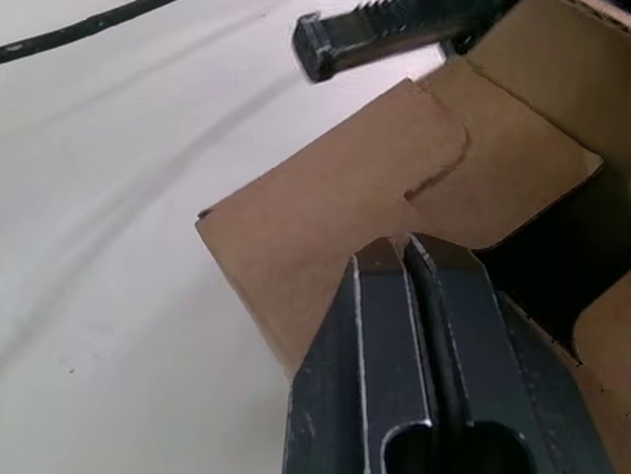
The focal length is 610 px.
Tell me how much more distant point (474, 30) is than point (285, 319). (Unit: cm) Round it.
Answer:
Around 4cm
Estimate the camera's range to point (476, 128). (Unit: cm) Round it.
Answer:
Around 12cm
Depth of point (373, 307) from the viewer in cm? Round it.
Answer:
Around 7cm
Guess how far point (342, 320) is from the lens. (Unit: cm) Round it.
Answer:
Around 7cm
